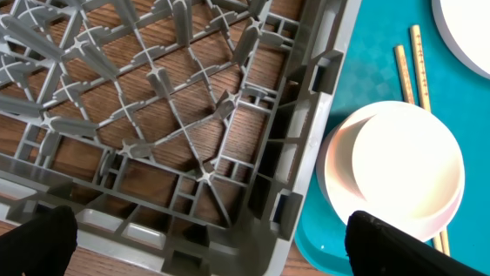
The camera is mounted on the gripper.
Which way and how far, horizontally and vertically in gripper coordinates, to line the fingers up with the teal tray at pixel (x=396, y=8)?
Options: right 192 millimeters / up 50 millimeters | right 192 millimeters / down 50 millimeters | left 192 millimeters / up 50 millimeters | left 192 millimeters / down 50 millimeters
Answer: right 192 millimeters / up 50 millimeters
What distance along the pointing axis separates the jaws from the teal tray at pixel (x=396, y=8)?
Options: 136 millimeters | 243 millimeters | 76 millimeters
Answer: 243 millimeters
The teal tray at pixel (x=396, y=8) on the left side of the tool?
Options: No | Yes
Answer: No
